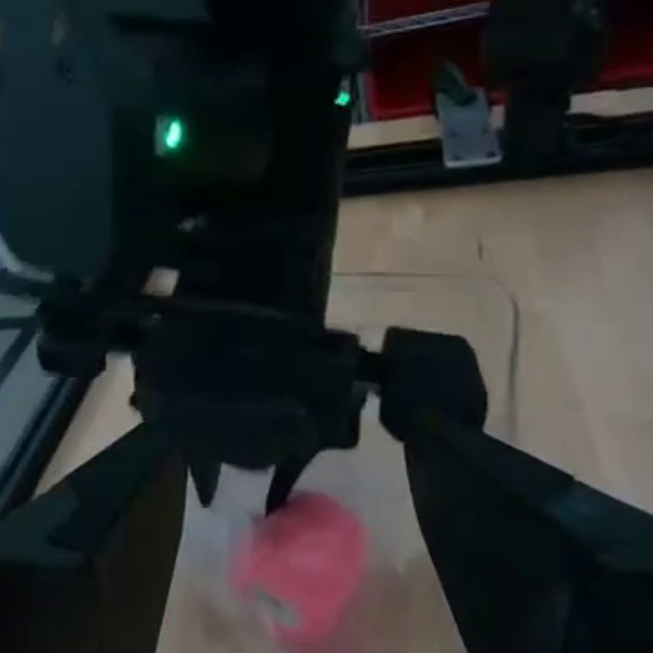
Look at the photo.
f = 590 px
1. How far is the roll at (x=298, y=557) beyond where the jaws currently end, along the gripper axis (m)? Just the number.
0.120
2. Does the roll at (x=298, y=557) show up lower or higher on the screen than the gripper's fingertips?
lower
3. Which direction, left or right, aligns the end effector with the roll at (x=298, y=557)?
right
